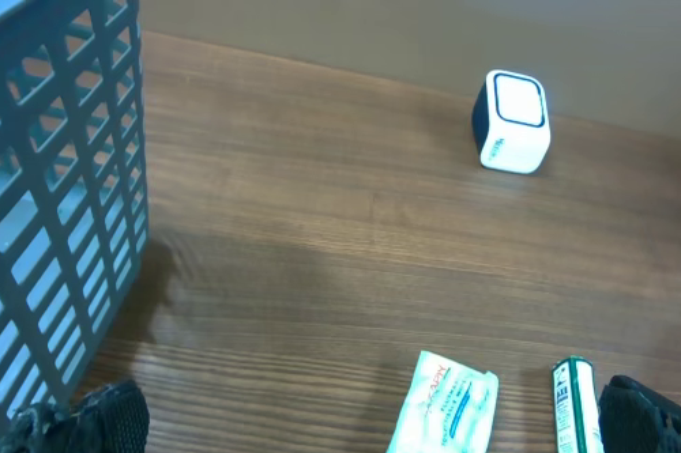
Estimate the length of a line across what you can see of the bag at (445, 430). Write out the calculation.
Actual span: about 7.0 cm
Edges: (401, 415), (486, 444)
Span in the image = sqrt((486 - 401)^2 + (444 - 415)^2) = 90 px
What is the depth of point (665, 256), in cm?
57.0
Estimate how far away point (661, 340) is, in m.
0.472
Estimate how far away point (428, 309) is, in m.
0.429
